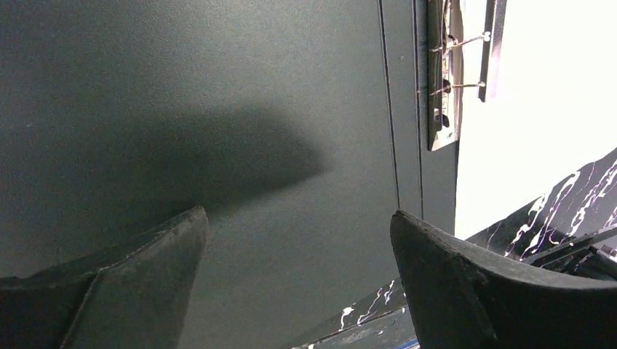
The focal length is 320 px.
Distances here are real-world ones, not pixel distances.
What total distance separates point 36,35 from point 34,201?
0.206 ft

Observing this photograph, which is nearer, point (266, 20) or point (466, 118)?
point (266, 20)

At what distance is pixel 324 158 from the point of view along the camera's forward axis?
17.0cm

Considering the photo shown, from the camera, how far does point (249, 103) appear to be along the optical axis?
14.0 cm

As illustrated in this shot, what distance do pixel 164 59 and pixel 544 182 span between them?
32.3cm

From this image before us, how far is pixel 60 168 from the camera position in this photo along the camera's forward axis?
0.121 meters

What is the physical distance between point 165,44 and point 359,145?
107mm

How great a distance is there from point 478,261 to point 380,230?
0.136 meters

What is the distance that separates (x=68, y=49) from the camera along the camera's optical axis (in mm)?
106

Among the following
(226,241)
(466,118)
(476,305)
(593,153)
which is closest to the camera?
(476,305)

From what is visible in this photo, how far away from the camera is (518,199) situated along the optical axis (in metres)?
0.278

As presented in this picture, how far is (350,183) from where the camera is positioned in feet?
0.612

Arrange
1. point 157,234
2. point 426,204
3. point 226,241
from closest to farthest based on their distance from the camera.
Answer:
point 157,234, point 226,241, point 426,204

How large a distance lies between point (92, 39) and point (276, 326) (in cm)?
19.7

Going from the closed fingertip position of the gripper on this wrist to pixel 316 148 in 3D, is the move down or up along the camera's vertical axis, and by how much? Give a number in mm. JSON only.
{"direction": "up", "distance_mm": 33}

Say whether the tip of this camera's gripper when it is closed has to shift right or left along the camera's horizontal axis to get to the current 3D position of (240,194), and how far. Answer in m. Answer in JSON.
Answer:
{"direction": "left", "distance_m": 0.029}

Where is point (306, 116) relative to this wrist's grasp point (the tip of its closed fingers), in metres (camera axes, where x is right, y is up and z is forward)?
(0.004, 0.048, 0.005)

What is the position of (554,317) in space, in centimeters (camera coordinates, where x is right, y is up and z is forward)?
(4.4, -2.4, 5.4)

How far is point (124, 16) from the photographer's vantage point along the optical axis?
0.108 metres

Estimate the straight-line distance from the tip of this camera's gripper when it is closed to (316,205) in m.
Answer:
0.036

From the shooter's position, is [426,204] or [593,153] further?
[593,153]

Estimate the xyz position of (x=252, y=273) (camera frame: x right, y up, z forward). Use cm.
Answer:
(-3.0, -5.7, 18.8)

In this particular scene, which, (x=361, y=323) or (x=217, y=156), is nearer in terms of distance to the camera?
(x=217, y=156)

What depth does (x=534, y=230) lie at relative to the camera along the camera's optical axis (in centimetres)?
33.1

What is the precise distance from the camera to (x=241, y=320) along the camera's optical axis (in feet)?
0.667

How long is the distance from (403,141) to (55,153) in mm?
170

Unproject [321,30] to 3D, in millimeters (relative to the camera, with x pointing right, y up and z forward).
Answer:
(8, 65, 138)
